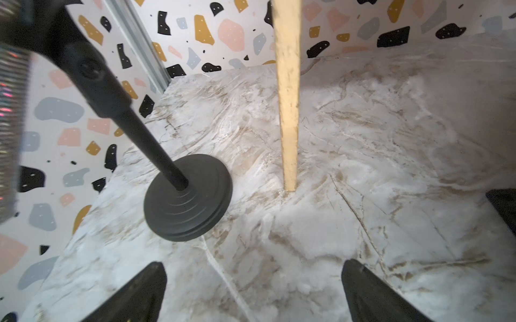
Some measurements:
Question: Find the distance between the black folding stand at <190, 189> and the camera.
Answer: 8.6 in.

Question: Where's the black folding stand at <190, 189> relative to the claw, left or right?
Answer: Left.

